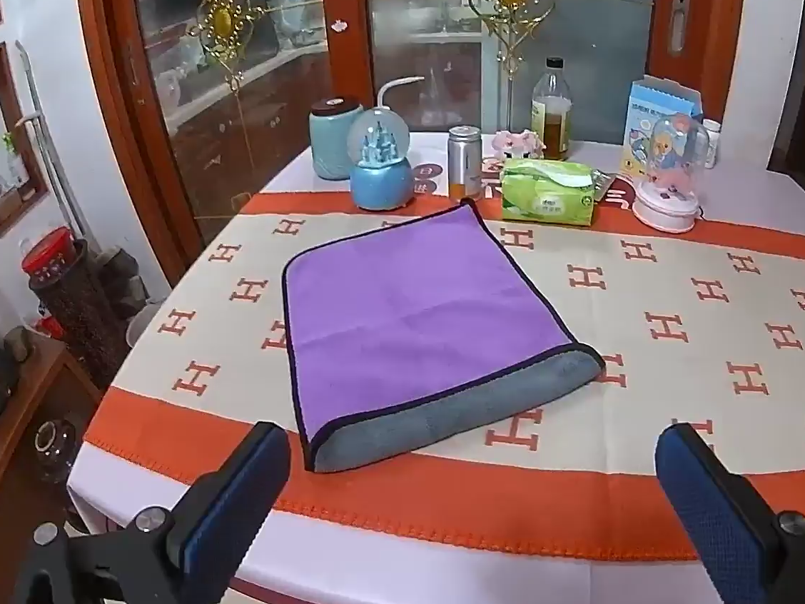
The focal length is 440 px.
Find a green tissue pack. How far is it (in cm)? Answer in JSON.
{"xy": [540, 190], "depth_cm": 60.1}
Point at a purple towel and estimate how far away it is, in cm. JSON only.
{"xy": [421, 335], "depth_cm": 46.3}
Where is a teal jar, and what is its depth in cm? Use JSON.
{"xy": [330, 120], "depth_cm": 67.8}
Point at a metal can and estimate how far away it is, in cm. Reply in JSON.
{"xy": [464, 142], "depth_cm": 62.3}
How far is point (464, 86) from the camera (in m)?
0.897
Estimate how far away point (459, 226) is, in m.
0.620
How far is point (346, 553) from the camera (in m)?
0.296
